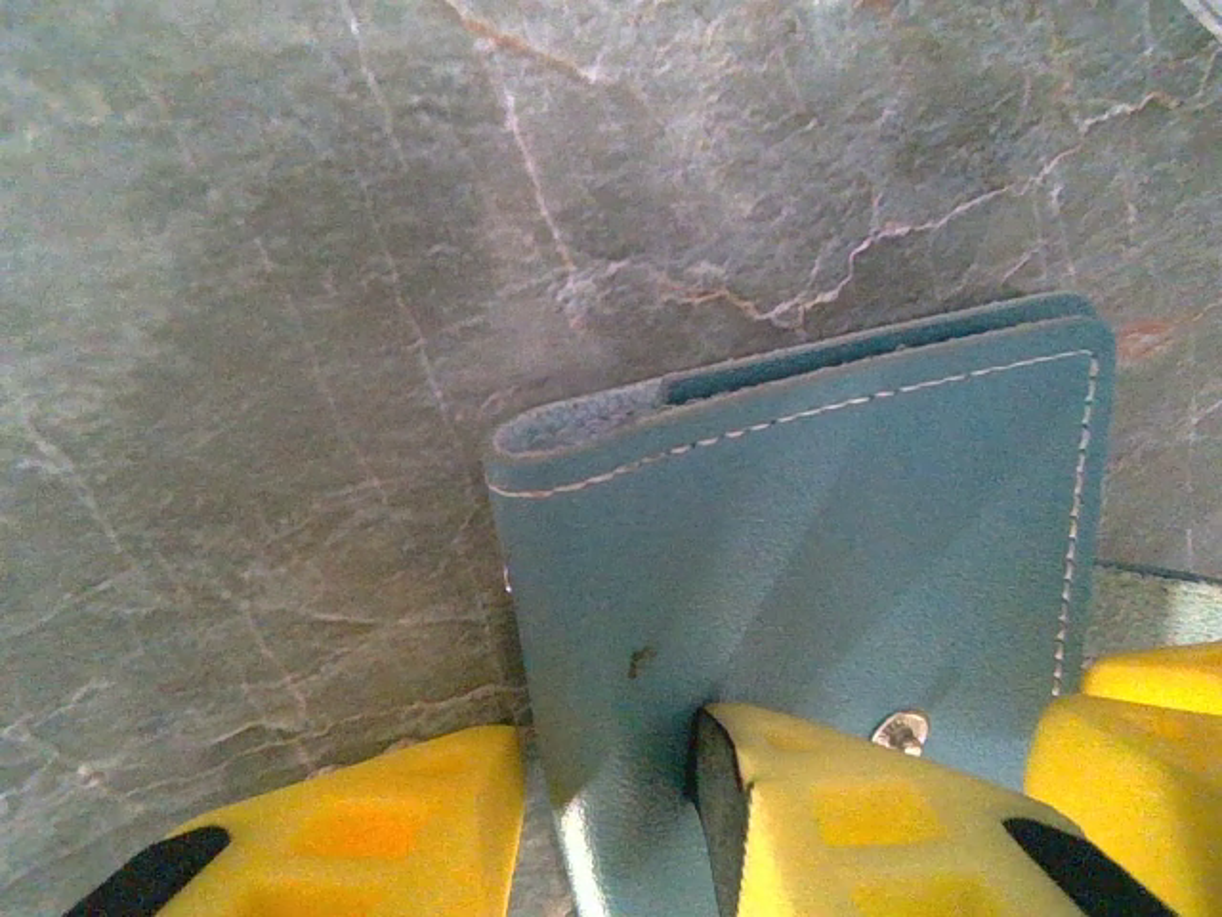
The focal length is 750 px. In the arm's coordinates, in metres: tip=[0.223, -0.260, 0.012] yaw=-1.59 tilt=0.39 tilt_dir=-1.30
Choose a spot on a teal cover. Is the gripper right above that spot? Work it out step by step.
Teal cover: at (837, 533)
Where the gripper would land: (611, 738)
Gap right in the picture ~ 0.025 m
Gap up in the picture ~ 0.026 m
Picture right, in the arm's axes = (cos(yaw), sin(yaw)) = (cos(-1.59), sin(-1.59)) = (-0.019, -1.000)
Picture up, in the arm's axes = (-sin(yaw), cos(yaw)) = (1.000, -0.019)
Move = gap right * picture right + gap up * picture up = 0.025 * (-0.019, -1.000) + 0.026 * (1.000, -0.019) = (0.026, -0.025) m
New position = tip + move = (0.223, -0.260) + (0.026, -0.025) = (0.249, -0.285) m
Distance to move = sqrt(0.026**2 + (-0.025)**2) = 0.036 m
Lined up (within 0.02 m)? 0.036 >= 0.02, so no
